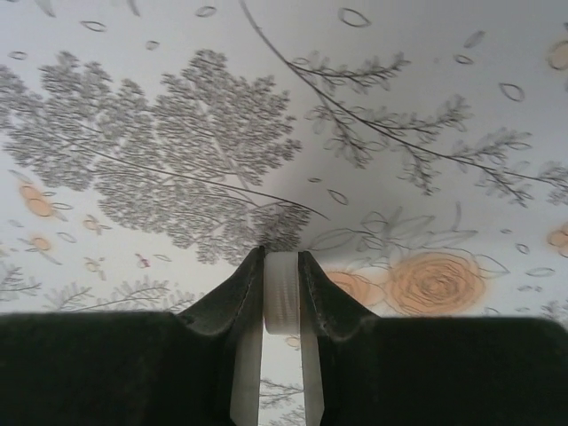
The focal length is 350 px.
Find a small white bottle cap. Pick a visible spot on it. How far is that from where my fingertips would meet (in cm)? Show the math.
Where the fingertips would meet: pixel (281, 256), depth ~ 14.9 cm
Small white bottle cap: pixel (282, 293), depth ~ 14.0 cm
Forward = object depth - fingertip depth = 14.0 - 14.9 = -0.9 cm
Right of the fingertips ~ 0.1 cm
Down from the fingertips ~ 1.4 cm
Distance = sqrt(forward**2 + right**2 + down**2) = sqrt((-0.9)**2 + 0.1**2 + 1.4**2) = 1.7 cm
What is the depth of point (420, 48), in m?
0.100
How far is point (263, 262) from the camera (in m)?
0.133
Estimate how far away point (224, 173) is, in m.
0.134
